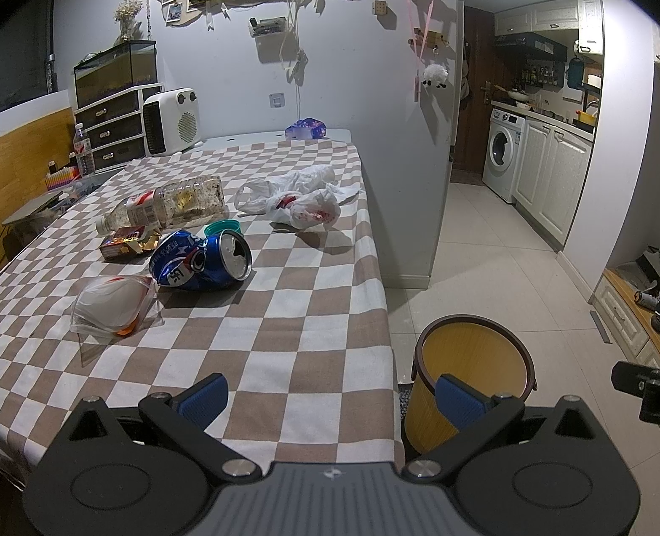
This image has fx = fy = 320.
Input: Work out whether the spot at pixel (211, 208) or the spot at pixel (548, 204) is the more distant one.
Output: The spot at pixel (548, 204)
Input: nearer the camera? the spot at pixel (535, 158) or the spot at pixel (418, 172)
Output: The spot at pixel (418, 172)
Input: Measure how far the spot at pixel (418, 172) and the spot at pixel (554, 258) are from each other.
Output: 1.36 m
